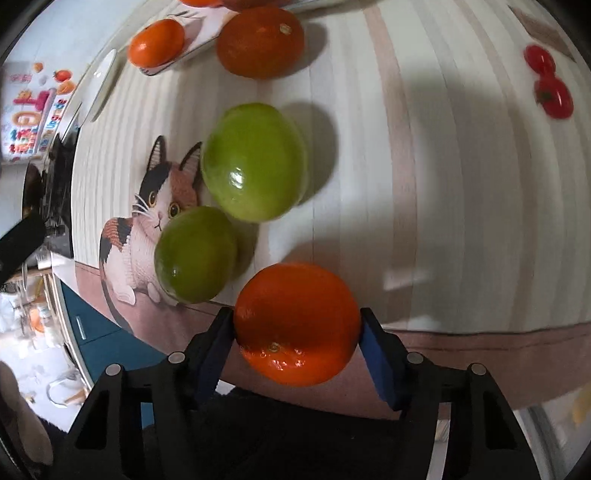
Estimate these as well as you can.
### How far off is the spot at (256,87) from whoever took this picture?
Maybe 13.9 centimetres.

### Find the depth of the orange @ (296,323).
8.8 centimetres.

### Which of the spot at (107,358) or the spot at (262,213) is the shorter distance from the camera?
Closer: the spot at (262,213)

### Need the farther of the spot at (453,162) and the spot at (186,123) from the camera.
I think the spot at (186,123).

